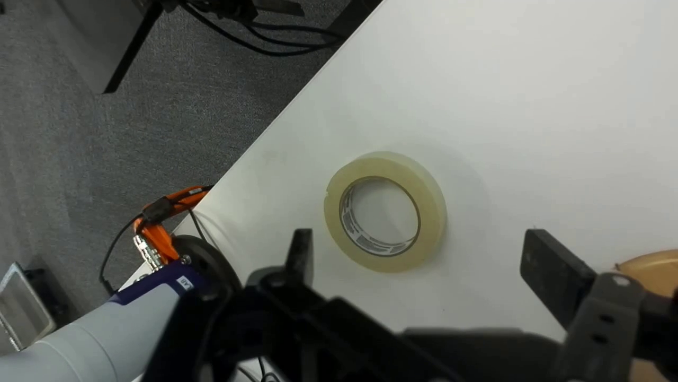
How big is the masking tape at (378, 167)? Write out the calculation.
Actual size ≈ 11.9 cm
Opposite edges: (362, 156), (408, 269)
Size in the image = √((408 − 362)² + (269 − 156)²) = 122 px
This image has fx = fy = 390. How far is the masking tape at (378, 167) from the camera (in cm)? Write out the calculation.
Depth = focal length × actual size ÷ size in the image = 390 × 11.9 ÷ 122 = 38.0 cm
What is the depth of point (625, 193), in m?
0.28
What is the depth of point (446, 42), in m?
0.31
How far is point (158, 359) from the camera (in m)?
0.09
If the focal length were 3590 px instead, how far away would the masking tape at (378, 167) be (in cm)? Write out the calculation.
Depth = focal length × actual size ÷ size in the image = 3590 × 11.9 ÷ 122 = 350.2 cm
